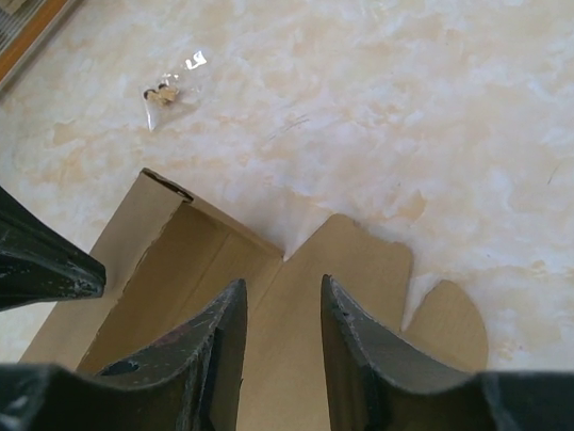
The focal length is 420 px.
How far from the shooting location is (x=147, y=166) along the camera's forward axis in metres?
0.36

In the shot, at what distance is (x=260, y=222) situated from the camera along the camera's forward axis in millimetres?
304

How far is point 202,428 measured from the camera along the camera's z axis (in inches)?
2.80

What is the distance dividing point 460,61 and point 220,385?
28.2cm

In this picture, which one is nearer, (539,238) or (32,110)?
(539,238)

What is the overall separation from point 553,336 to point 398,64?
0.20m

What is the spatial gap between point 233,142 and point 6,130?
292mm

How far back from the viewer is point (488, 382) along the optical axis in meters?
0.03

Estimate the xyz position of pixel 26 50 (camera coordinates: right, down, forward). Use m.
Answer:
(-0.289, -0.182, 0.469)

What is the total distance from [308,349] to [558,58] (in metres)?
0.24

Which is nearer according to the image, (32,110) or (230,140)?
(230,140)

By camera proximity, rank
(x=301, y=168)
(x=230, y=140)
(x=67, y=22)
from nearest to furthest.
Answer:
(x=301, y=168) < (x=230, y=140) < (x=67, y=22)

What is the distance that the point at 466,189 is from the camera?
257 mm

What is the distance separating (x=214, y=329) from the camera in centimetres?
9.5

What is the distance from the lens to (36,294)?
186 millimetres

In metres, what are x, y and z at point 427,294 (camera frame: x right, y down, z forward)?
(0.084, 0.047, 0.245)

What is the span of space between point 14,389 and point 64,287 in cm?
17.6

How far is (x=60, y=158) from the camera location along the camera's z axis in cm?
41.2

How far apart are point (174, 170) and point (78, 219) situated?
104 millimetres

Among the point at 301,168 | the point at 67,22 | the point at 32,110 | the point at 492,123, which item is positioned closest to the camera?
the point at 492,123

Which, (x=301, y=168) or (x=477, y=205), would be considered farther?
(x=301, y=168)

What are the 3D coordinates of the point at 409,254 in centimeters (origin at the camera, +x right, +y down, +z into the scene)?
(7.6, 2.4, 25.6)

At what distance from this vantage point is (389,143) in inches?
11.31
